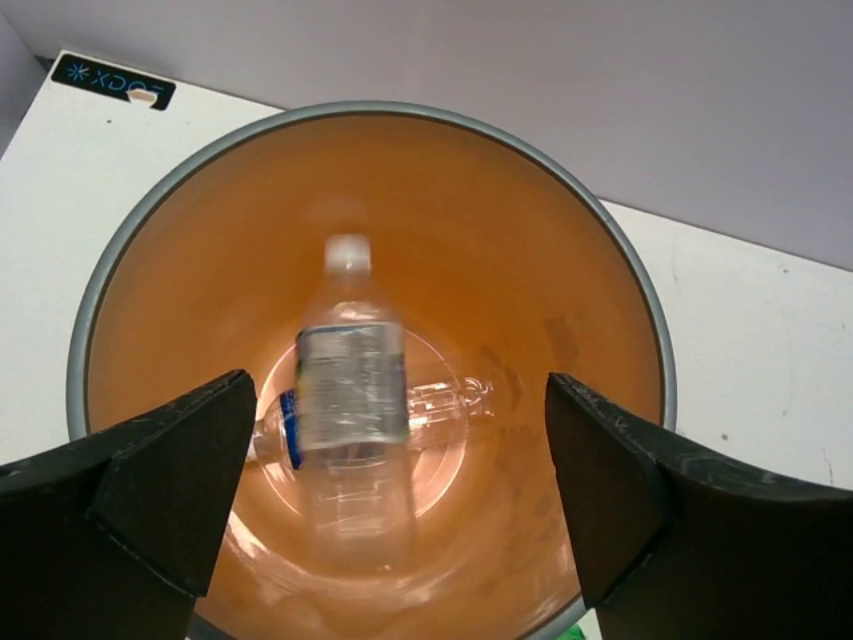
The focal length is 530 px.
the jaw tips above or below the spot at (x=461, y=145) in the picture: below
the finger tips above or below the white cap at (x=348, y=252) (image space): below
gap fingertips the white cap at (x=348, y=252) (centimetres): 17.1
